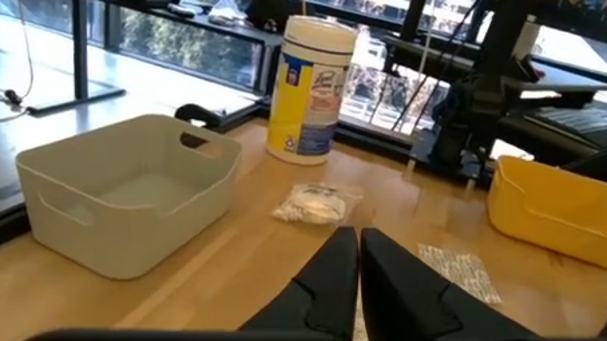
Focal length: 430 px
distance from camera to the tall white jar near (309, 87) (feet)? Round it.

Roughly 2 feet.

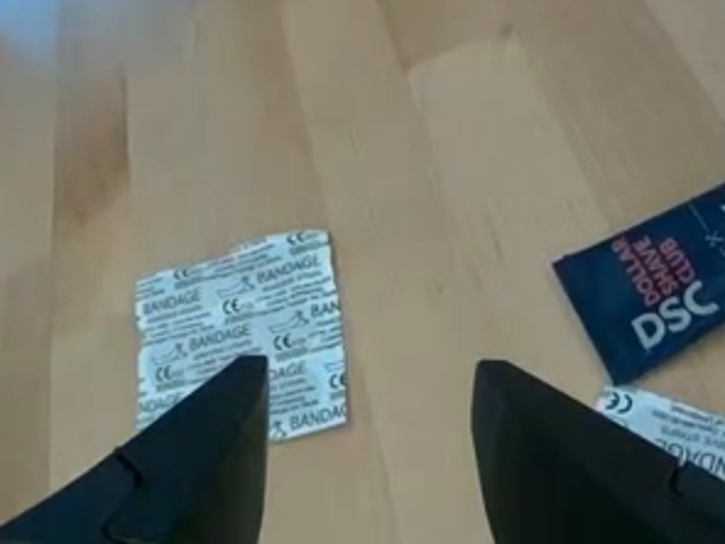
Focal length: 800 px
distance from camera to the silvery packet near (243, 334) (feet)? Round it.

Roughly 1 foot.

